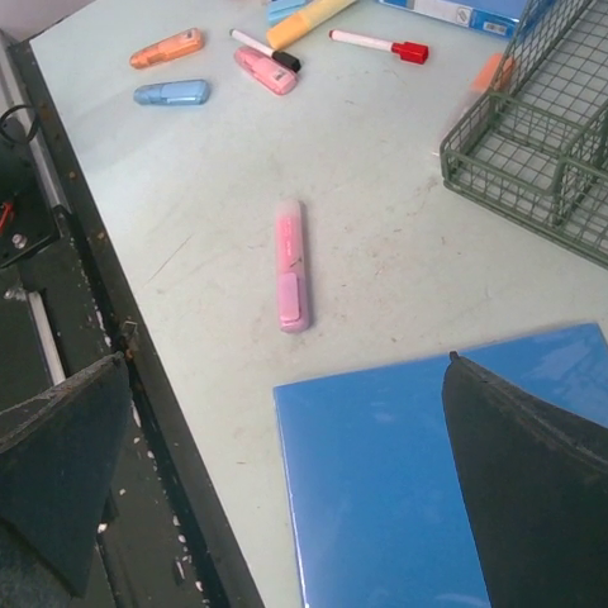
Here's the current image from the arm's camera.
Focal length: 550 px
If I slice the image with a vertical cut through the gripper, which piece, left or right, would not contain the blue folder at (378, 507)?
left

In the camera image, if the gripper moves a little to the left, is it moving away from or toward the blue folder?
away from

